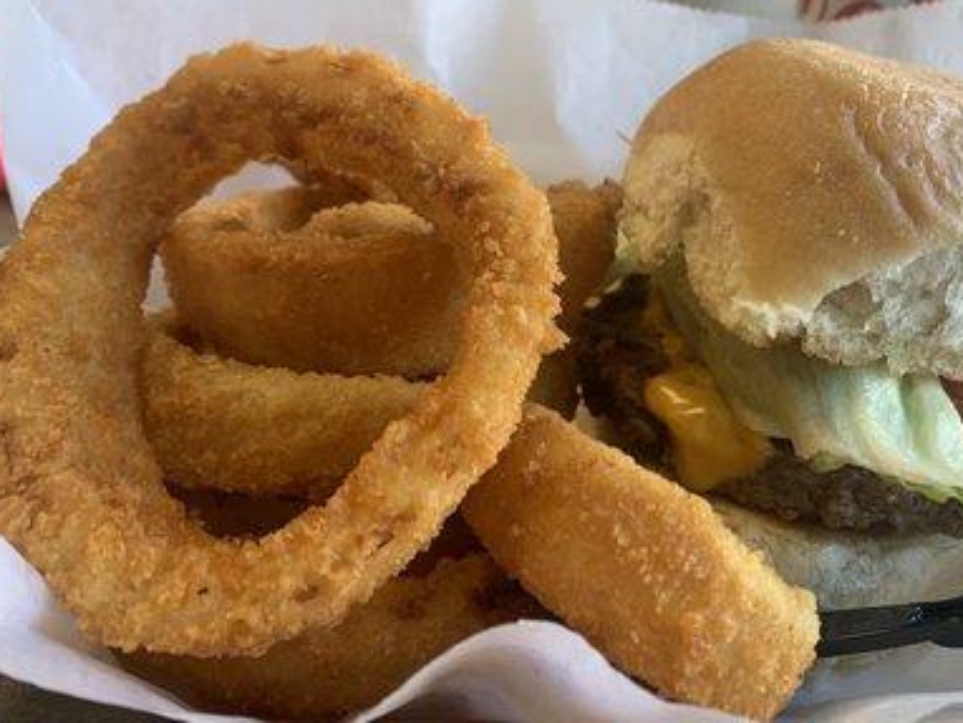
[request] Give me the depth of the melted cheese slice at (702, 429). Use a full sentence.
[reply] The camera sees the melted cheese slice at (702, 429) at a depth of 0.362 m.
[request] how wide the onion ring at (97, 338) is? Use a full sentence.
[reply] The onion ring at (97, 338) measures 0.086 m across.
